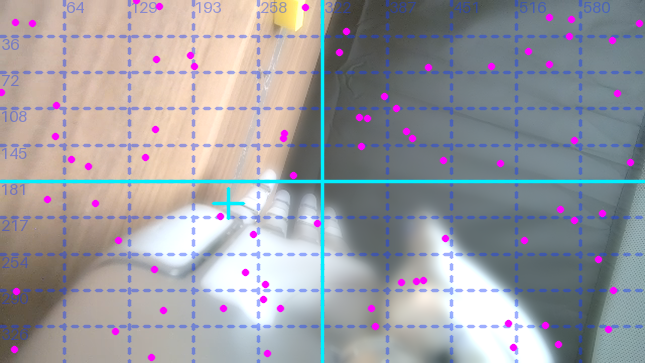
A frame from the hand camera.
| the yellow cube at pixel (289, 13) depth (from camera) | 23.3 centimeters |
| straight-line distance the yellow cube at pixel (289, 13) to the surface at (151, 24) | 16.5 centimeters |
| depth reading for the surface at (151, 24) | 10.7 centimeters |
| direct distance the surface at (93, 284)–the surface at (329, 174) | 48.5 centimeters |
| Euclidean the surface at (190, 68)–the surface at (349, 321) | 15.8 centimeters |
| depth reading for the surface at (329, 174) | 53.1 centimeters |
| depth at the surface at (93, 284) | 5.3 centimeters |
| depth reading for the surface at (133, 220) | 13.2 centimeters |
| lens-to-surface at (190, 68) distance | 14.0 centimeters |
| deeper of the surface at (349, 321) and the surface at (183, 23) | The surface at (183, 23) |
